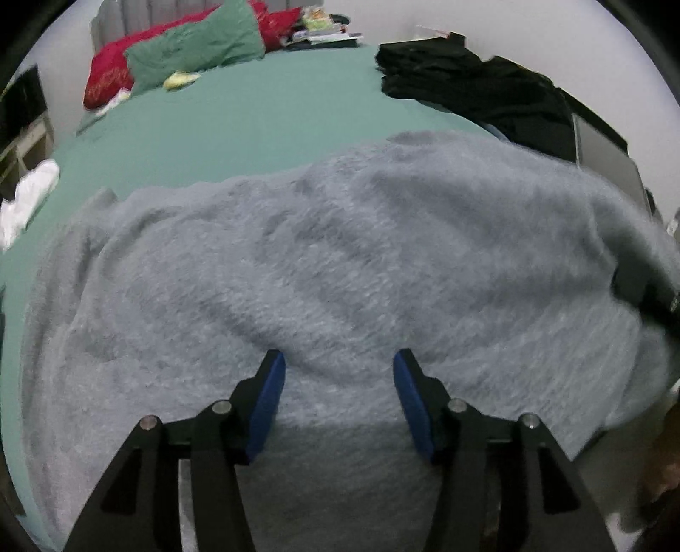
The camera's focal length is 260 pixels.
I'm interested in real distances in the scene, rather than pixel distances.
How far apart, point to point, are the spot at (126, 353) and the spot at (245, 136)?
roughly 29.1 cm
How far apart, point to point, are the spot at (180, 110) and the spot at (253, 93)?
roughly 17.1 cm
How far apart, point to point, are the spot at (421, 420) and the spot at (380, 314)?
roughly 5.6 cm
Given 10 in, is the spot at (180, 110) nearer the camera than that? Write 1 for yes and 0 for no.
0
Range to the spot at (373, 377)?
The spot at (373, 377) sits about 11.0 cm away.
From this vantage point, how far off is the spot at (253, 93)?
Looks like 40.0 cm.
